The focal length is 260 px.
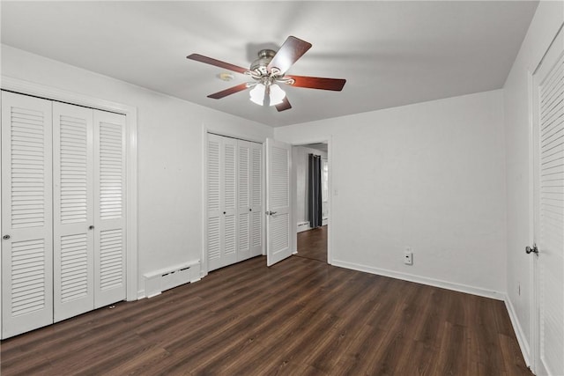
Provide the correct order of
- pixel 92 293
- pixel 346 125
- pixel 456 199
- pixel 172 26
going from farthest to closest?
pixel 346 125 → pixel 456 199 → pixel 92 293 → pixel 172 26

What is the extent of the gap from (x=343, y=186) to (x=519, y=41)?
8.12 ft

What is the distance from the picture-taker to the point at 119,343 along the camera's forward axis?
204cm

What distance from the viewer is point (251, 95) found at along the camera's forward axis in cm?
211

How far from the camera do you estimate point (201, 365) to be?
5.89ft

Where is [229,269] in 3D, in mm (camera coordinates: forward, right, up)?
(3838, -788, -1218)

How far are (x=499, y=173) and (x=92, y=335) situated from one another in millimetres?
4305

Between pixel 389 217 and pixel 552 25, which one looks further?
pixel 389 217

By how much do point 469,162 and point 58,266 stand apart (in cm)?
443

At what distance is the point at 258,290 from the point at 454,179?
2.73 m

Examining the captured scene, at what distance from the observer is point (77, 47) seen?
2059 millimetres

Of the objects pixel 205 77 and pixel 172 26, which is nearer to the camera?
pixel 172 26

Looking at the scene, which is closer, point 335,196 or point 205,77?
point 205,77

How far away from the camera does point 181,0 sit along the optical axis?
1.51 m

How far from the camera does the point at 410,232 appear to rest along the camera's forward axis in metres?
3.42

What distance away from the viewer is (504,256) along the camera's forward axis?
284cm

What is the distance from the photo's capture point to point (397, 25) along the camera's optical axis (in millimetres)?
1726

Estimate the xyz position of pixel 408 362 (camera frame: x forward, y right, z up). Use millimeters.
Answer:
(1837, 909, -1254)

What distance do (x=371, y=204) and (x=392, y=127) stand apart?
1126mm

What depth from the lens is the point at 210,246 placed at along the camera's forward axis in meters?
3.69

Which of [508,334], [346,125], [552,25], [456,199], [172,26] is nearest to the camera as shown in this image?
[552,25]

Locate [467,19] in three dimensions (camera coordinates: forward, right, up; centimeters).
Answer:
(166, 121, 109)

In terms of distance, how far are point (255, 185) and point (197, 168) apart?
117 centimetres
